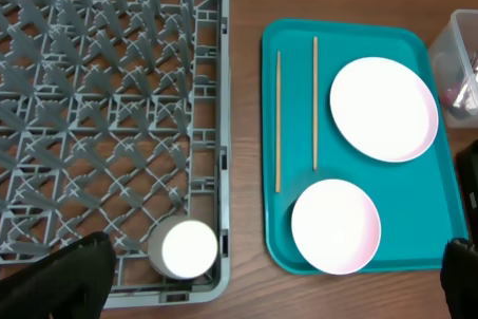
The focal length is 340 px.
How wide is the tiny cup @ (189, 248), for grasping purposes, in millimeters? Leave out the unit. 76
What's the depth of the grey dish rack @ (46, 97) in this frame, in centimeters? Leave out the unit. 47.2
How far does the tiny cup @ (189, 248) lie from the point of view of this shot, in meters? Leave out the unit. 0.347
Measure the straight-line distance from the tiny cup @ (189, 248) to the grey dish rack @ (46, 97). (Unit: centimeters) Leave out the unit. 31.1
